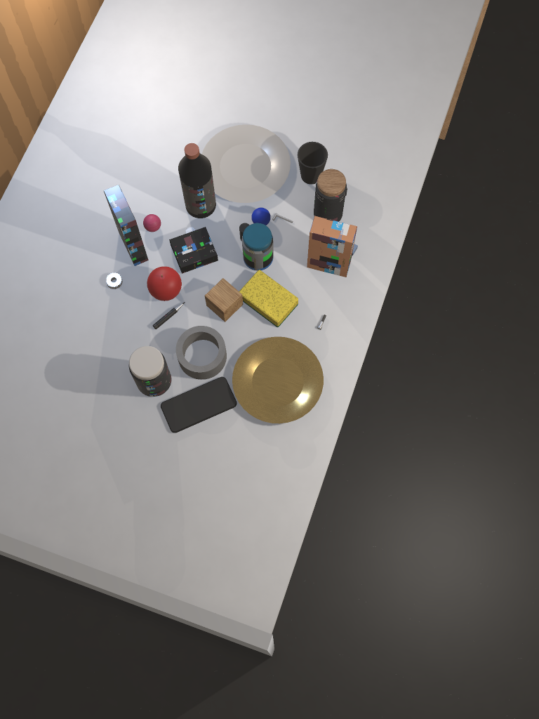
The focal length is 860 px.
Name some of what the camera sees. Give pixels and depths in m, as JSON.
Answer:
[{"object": "plate", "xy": [247, 163], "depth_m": 1.976}]

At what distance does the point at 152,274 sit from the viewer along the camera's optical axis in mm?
1820

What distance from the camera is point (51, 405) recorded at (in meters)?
1.789

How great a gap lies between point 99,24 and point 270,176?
60.8 cm

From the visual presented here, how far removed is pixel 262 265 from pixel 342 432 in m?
0.794

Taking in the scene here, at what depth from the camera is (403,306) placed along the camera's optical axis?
2629 millimetres

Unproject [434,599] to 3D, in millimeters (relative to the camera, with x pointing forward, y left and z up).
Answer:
(2339, -450, -657)

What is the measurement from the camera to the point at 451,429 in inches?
98.37

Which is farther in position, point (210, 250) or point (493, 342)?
point (493, 342)

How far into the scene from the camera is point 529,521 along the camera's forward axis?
240.8 cm

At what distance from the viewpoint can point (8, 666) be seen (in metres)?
2.290

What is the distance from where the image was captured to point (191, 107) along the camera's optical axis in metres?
2.032

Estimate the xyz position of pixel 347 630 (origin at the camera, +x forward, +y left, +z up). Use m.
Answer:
(2.315, -0.210, -0.732)

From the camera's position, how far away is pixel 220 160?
1.979 metres

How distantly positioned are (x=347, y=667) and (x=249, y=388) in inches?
36.99

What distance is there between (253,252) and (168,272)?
0.613 ft

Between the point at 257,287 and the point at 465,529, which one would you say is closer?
the point at 257,287

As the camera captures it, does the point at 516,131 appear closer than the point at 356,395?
No
